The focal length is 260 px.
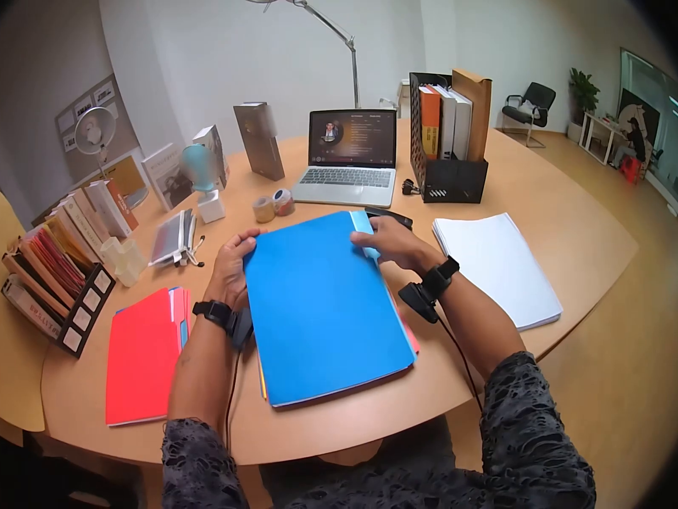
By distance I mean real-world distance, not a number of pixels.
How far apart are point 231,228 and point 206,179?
0.170m

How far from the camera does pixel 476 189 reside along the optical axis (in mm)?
631

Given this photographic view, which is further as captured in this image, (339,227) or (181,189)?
(181,189)

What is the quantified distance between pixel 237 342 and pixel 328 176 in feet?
1.949

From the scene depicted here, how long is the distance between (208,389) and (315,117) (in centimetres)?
86.2

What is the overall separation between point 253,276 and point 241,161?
0.755m

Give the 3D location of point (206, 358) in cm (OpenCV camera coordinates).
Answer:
(-18.7, 14.9, 31.5)

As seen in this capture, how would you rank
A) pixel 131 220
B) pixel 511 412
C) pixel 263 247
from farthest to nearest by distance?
pixel 131 220 → pixel 263 247 → pixel 511 412

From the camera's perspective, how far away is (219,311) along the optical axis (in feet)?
1.236

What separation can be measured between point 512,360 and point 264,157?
0.839 metres

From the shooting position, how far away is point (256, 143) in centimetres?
74.9

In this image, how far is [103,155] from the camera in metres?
0.538

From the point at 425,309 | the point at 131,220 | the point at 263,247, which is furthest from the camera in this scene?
the point at 131,220

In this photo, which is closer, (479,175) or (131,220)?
(479,175)

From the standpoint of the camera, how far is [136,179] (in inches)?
76.02

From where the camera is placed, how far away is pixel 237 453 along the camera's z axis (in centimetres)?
28.6

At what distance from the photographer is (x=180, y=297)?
1.624 ft

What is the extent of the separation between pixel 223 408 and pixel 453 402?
346 mm

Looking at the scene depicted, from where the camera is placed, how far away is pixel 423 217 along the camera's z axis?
0.625 metres

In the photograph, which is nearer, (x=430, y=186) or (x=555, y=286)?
(x=430, y=186)

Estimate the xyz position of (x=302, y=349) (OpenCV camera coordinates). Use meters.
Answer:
(-0.055, 0.146, 0.379)

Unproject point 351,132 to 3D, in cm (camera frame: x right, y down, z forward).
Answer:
(4.9, -41.0, 80.9)

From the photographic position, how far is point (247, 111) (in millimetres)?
664
